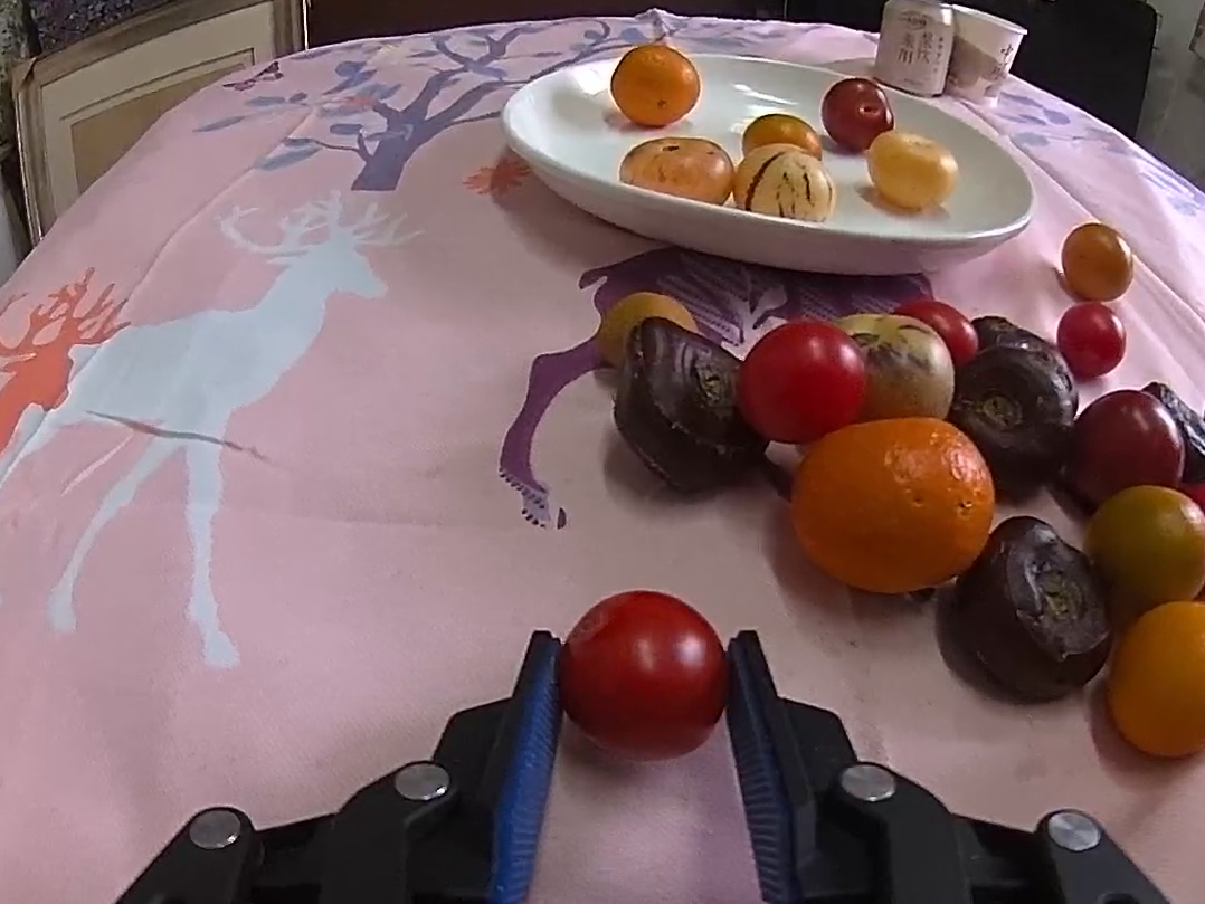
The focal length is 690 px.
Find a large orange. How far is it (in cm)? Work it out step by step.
Pixel: (890, 507)
Endpoints: (880, 420), (905, 592)
Size in the image = √((905 − 880)² + (592 − 420)²) = 174 px
Actual size ≈ 3.6 cm
Distance = focal length × actual size ÷ size in the image = 690 × 3.6 ÷ 174 = 14.3 cm
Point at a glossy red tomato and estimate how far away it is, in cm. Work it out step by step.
Pixel: (642, 668)
Endpoints: (559, 675), (726, 675)
Size in the image = 726 − 559 = 167 px
Actual size ≈ 2.7 cm
Distance = focal length × actual size ÷ size in the image = 690 × 2.7 ÷ 167 = 11.2 cm
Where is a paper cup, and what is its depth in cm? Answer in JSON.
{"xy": [984, 48], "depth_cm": 45.3}
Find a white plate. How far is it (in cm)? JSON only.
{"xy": [561, 124], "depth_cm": 31.0}
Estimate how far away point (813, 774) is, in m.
0.077
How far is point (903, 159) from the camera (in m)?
0.269
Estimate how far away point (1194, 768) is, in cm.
11.4
